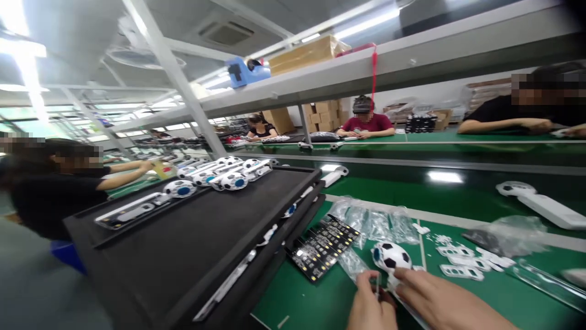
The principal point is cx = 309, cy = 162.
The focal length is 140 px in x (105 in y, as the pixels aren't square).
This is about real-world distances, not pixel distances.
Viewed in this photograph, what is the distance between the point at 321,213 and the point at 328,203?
0.06 m

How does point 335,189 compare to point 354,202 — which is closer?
point 354,202

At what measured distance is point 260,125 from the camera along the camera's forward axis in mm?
2078

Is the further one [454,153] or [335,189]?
[454,153]

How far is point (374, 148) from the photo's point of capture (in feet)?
5.06

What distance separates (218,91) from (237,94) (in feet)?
0.43

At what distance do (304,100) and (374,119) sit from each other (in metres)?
0.74

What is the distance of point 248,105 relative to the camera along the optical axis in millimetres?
1637

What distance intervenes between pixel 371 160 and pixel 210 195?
1091 mm

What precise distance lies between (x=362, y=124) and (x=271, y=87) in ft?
4.29

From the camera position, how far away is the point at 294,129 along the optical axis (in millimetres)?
6023

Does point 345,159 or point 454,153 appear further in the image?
point 454,153

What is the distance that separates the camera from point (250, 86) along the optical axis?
0.44 meters

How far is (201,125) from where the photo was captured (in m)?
0.63

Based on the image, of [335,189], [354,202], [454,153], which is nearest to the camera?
[354,202]

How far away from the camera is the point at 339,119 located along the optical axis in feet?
18.22

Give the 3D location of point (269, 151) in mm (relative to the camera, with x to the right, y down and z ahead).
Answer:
(-661, -243, 2386)

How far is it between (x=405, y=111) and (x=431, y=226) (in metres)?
7.24

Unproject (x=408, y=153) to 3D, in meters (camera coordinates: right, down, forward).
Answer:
(1.050, -0.124, 1.533)

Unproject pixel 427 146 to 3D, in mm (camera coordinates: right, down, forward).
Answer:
(1093, -191, 1336)

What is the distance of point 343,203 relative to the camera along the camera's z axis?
0.46m

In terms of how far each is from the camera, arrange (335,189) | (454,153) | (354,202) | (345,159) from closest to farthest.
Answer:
(354,202), (335,189), (345,159), (454,153)

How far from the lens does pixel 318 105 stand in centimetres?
466.6
